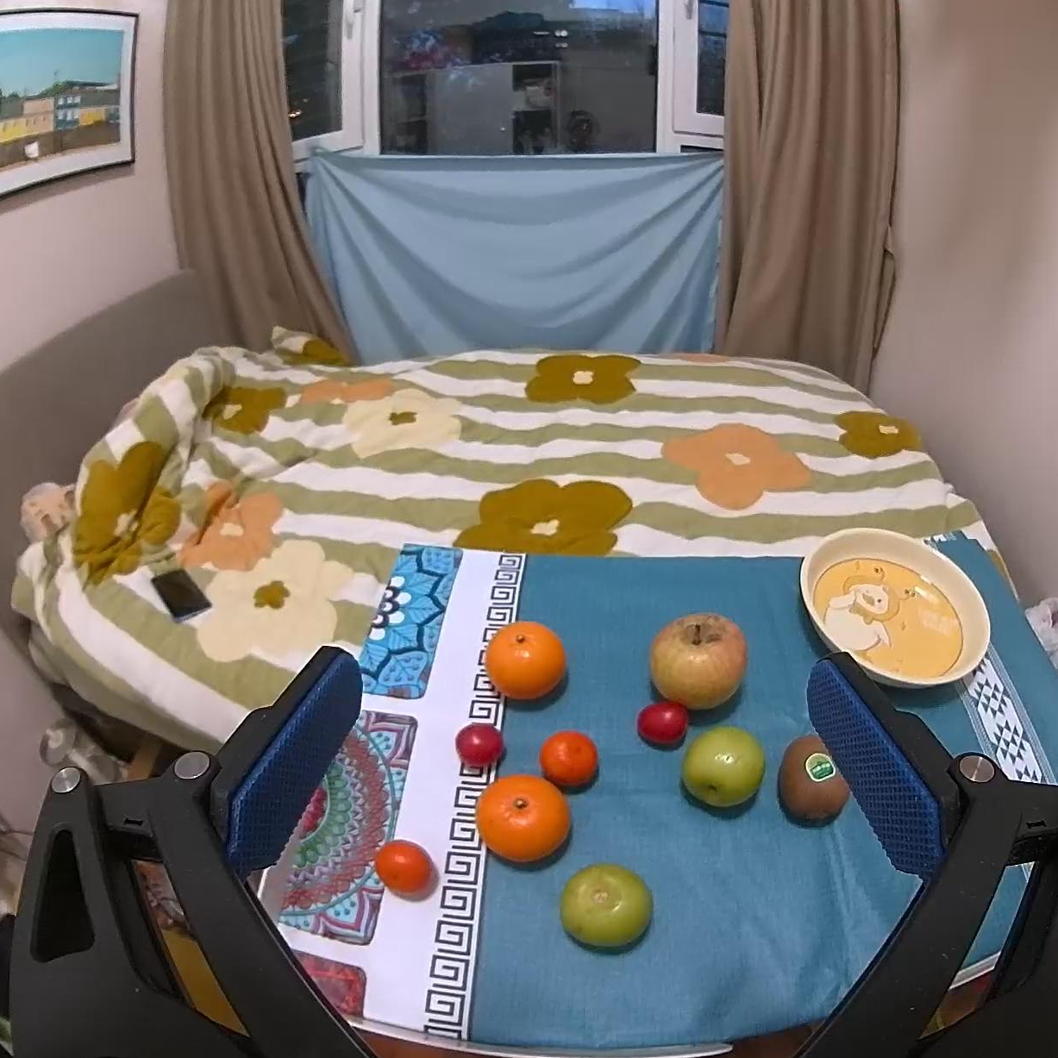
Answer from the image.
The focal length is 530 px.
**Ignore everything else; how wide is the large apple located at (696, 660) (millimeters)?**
Somewhere near 70 mm.

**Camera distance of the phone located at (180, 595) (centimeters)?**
68.1 cm, roughly.

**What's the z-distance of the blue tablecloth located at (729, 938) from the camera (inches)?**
The depth is 9.1 in.

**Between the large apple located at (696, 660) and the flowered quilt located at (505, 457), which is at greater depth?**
I'd go with the flowered quilt.

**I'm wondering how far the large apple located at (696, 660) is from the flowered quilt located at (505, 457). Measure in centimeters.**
They're about 74.6 cm apart.

